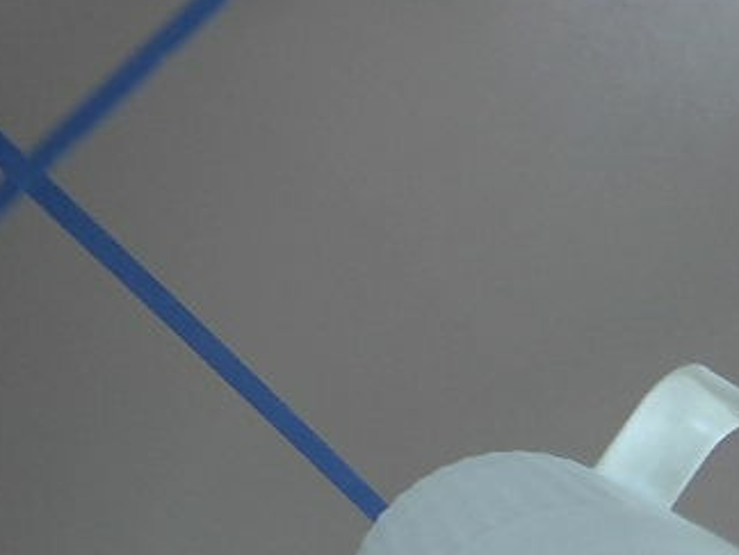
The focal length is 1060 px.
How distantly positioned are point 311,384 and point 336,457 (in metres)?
0.04

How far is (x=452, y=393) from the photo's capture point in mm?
462

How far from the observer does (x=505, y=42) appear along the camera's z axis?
0.43 meters

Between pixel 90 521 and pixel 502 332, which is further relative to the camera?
pixel 502 332

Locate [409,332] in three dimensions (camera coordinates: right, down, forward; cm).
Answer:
(1.7, 2.3, 44.8)

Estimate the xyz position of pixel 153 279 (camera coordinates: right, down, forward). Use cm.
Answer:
(-8.3, 0.1, 40.6)

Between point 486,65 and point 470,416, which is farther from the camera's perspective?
point 470,416

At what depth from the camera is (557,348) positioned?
475 mm

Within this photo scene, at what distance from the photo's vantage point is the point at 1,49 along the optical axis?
369 mm

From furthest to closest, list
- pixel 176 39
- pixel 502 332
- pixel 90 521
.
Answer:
pixel 502 332 > pixel 90 521 > pixel 176 39

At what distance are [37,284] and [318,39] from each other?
0.463ft

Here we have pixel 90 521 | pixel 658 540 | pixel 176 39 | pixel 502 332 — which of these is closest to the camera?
pixel 658 540

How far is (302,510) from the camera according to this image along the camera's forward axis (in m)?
0.45

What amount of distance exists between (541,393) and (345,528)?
105 mm

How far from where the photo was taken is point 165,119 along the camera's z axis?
1.294 feet

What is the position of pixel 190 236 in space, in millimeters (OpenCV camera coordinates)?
(-69, -16, 407)

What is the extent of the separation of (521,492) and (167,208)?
0.21m

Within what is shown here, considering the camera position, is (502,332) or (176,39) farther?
(502,332)

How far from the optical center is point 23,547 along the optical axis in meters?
0.41

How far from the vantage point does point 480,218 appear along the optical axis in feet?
1.47

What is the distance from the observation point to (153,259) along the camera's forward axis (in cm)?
40.4

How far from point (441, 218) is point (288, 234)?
6.6 cm

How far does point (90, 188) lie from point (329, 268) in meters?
0.10
